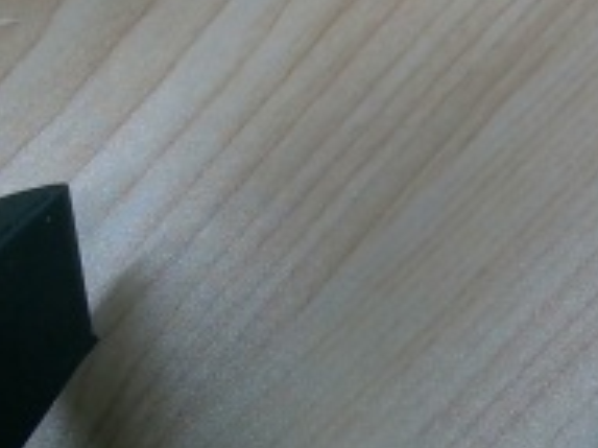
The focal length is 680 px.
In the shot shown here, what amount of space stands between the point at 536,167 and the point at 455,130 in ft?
0.046

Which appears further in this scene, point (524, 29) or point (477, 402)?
point (524, 29)

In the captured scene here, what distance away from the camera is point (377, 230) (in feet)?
0.334

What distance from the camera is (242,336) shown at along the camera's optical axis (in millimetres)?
97

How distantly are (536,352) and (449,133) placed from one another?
1.44 inches

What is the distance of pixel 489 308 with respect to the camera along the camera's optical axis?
9.6 cm

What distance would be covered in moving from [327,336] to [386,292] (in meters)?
0.011

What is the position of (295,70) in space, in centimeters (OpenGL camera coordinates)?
(0.0, 2.6, -11.4)

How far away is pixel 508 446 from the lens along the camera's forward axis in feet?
0.290

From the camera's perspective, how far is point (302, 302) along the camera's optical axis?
99 millimetres

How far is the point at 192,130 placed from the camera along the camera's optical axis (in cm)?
11.1

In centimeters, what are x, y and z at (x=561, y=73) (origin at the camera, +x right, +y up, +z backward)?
(4.4, 2.5, -10.9)

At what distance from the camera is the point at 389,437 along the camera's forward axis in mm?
90

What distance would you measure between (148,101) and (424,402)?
0.065 metres

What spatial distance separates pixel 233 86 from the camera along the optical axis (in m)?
0.114

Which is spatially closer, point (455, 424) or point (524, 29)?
point (455, 424)

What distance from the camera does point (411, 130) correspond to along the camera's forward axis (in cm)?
10.8

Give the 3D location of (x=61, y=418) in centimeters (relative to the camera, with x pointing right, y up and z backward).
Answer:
(-3.2, -2.6, -9.6)
